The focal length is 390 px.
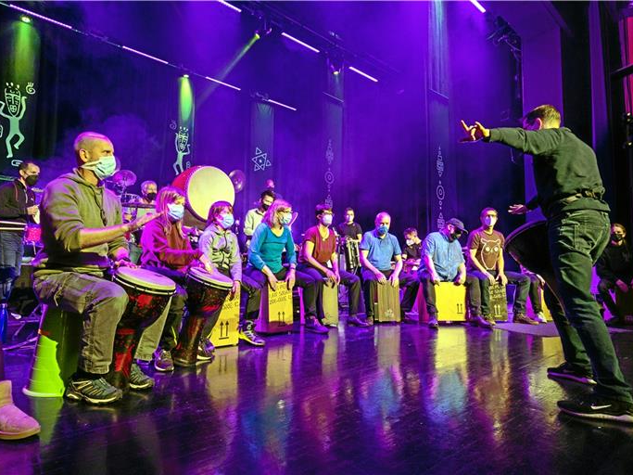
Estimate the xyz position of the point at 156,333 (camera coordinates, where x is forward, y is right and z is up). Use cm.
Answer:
(259, -105, -63)

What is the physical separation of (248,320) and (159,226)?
120 centimetres

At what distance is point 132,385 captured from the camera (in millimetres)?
2194

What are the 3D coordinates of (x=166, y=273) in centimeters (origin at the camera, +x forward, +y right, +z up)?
(317, -120, -29)

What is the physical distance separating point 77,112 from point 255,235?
18.4ft

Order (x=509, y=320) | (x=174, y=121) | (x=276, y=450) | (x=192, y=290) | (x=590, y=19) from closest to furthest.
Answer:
1. (x=276, y=450)
2. (x=192, y=290)
3. (x=509, y=320)
4. (x=590, y=19)
5. (x=174, y=121)

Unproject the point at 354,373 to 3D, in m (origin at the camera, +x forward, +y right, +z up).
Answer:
(2.51, 0.25, -0.88)

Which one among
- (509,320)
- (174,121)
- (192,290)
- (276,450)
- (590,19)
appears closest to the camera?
(276,450)

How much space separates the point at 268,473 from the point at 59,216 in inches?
61.8

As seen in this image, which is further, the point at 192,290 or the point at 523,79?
the point at 523,79

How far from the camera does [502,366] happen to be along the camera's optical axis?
2641 millimetres

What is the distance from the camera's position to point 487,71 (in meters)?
9.64

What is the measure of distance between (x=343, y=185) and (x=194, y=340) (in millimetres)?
7933

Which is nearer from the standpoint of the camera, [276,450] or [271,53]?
[276,450]

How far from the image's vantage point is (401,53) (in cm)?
1027

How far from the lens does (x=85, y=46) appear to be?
7652 mm

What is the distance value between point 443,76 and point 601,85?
3.97 meters

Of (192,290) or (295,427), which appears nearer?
(295,427)

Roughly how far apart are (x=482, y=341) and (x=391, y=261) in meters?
2.04

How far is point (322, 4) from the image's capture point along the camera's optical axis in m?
8.23

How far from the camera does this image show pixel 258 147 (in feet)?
32.7

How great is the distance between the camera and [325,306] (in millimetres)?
4526

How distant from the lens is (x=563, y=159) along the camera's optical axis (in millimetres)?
1906
